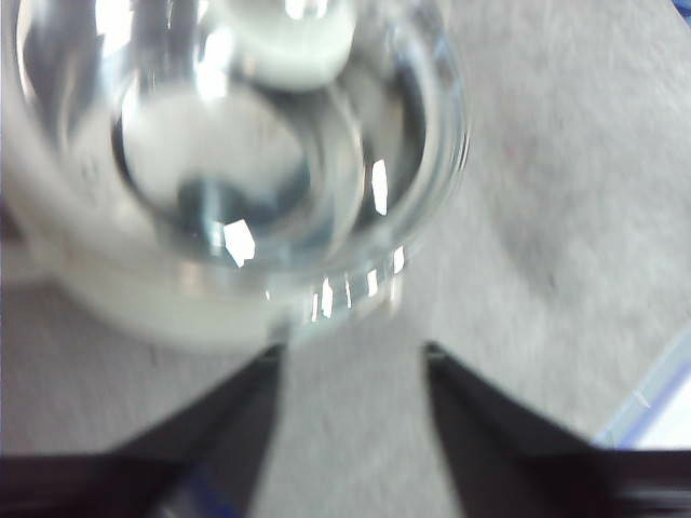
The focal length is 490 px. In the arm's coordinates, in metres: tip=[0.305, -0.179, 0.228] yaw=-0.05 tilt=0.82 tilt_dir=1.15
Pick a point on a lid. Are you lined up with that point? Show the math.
Lid: pixel (232, 162)
Spot straight below the gripper: (229, 430)
Offset right in the image ≈ -0.020 m
Offset up in the image ≈ 0.169 m
Image right, in the arm's axes = (cos(yaw), sin(yaw)) = (cos(-0.05), sin(-0.05)) = (0.999, -0.050)
Image up, in the arm's axes = (-sin(yaw), cos(yaw)) = (0.050, 0.999)
Move = offset right * image right + offset up * image up = -0.020 * (0.999, -0.050) + 0.169 * (0.050, 0.999) = (-0.012, 0.170) m
Target = tip + move = (0.305, -0.179) + (-0.012, 0.170) = (0.293, -0.009) m
Distance to move = sqrt((-0.012)^2 + 0.170^2) = 0.170 m
Lined up (within 0.02 m)? 0.170 >= 0.02, so no
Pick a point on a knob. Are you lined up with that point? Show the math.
Knob: pixel (289, 44)
Spot straight below the gripper: (229, 430)
Offset right in the image ≈ -0.014 m (measured parallel to the ground, though from here the point appears right of the landing spot)
Offset up in the image ≈ 0.143 m
Image right, in the arm's axes = (cos(yaw), sin(yaw)) = (cos(-0.05), sin(-0.05)) = (0.999, -0.050)
Image up, in the arm's axes = (-sin(yaw), cos(yaw)) = (0.050, 0.999)
Move = offset right * image right + offset up * image up = -0.014 * (0.999, -0.050) + 0.143 * (0.050, 0.999) = (-0.007, 0.144) m
Target = tip + move = (0.305, -0.179) + (-0.007, 0.144) = (0.298, -0.035) m
Distance to move = sqrt((-0.007)^2 + 0.144^2) = 0.144 m
Lined up (within 0.02 m)? 0.144 >= 0.02, so no
